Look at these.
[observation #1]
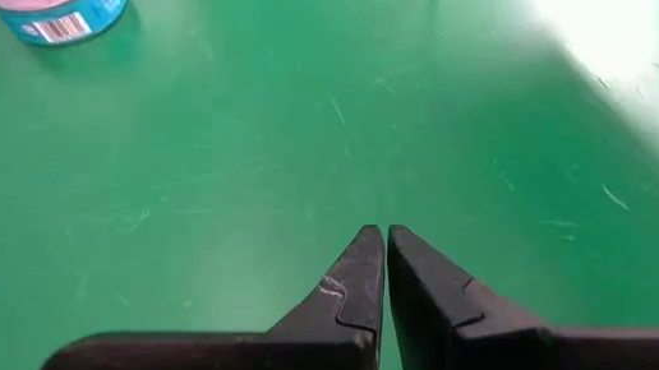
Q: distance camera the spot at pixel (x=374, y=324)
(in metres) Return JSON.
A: {"result_m": 0.062}
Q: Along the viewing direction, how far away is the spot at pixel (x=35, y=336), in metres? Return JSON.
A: {"result_m": 0.209}
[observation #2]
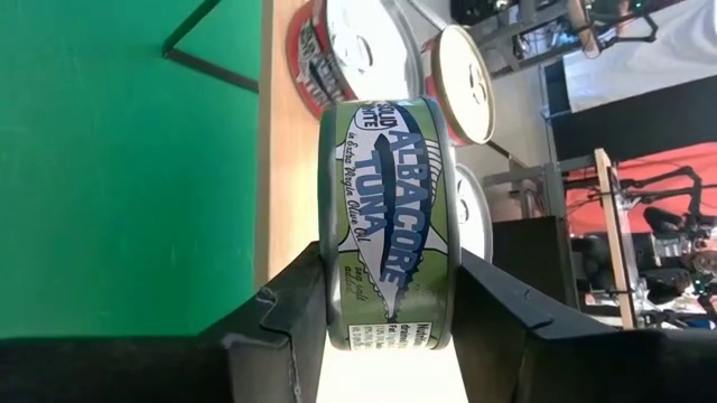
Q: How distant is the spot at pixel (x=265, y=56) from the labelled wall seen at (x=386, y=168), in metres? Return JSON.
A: {"result_m": 0.130}
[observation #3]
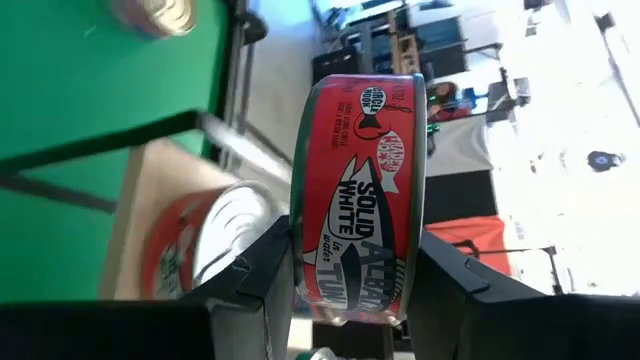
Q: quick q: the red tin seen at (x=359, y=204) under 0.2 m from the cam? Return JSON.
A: {"result": true}
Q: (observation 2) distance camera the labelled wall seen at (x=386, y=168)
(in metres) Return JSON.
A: {"result_m": 0.090}
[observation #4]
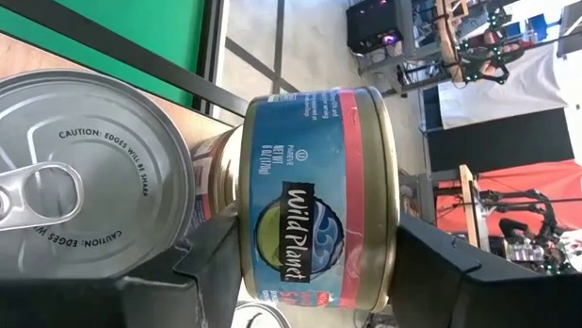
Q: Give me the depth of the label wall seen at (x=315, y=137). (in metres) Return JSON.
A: {"result_m": 0.092}
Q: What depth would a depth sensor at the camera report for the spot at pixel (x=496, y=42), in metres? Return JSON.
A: {"result_m": 3.129}
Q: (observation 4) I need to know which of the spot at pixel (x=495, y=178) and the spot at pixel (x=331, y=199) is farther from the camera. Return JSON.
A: {"result": "spot at pixel (x=495, y=178)"}
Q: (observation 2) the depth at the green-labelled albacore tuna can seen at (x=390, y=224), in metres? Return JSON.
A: {"result_m": 0.088}
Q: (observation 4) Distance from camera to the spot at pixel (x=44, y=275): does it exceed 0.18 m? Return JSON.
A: {"result": false}
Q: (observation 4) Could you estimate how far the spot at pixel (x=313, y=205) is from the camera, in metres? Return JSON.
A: {"result_m": 0.088}
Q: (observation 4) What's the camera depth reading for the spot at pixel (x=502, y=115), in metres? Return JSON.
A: {"result_m": 3.880}
